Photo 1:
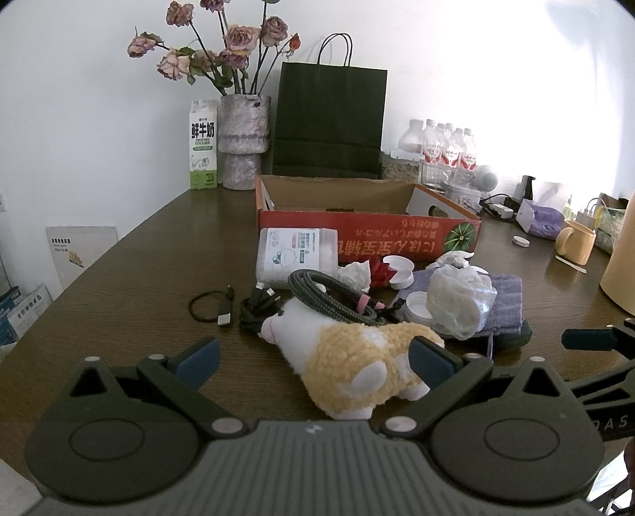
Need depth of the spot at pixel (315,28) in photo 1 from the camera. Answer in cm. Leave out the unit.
61.1
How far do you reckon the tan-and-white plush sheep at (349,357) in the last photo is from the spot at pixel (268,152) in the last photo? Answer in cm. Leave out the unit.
66.9
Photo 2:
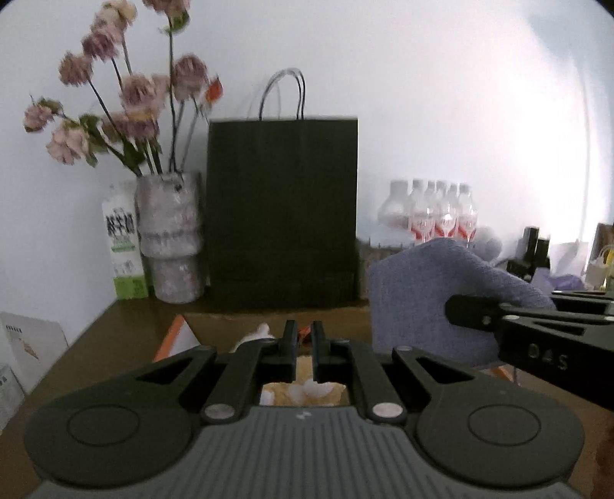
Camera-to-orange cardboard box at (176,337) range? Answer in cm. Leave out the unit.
28.9
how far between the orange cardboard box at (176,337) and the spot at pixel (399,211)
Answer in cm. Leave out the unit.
49.0
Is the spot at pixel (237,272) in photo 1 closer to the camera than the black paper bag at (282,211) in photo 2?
Yes.
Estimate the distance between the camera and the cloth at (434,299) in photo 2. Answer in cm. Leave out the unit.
17.4
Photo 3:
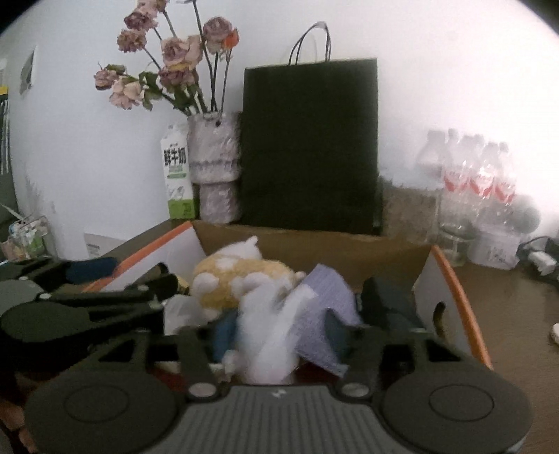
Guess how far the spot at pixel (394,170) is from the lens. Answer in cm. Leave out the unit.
45.9
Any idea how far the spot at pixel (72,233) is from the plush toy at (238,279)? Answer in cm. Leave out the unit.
139.5
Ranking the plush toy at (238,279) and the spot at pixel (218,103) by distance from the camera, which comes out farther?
spot at pixel (218,103)
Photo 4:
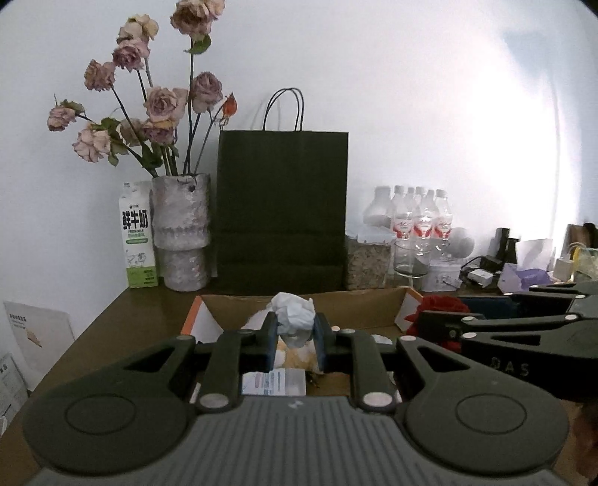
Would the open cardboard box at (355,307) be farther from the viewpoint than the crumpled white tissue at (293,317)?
Yes.
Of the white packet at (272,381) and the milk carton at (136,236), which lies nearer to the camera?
white packet
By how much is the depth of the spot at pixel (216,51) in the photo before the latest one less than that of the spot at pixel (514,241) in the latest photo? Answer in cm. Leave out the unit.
31.7
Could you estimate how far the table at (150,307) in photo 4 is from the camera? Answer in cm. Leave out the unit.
48.5
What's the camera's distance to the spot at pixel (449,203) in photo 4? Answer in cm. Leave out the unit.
68.0
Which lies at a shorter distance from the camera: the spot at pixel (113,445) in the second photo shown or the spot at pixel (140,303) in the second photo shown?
spot at pixel (113,445) in the second photo shown
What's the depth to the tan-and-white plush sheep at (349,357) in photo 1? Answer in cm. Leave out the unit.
16.5
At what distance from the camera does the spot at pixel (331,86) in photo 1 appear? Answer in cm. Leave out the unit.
60.5
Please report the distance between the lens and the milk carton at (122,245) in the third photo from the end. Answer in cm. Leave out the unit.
48.1
